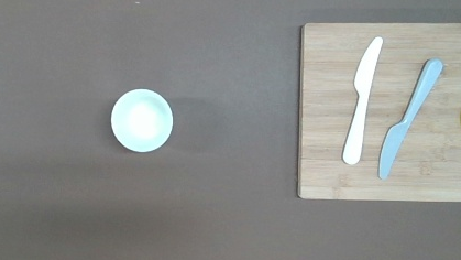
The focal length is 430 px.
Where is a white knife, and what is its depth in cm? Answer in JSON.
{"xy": [366, 66], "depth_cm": 56.9}
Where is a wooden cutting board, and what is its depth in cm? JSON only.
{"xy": [442, 165], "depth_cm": 57.2}
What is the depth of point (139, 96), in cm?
55.8
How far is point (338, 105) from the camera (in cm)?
57.4
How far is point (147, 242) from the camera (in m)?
0.612
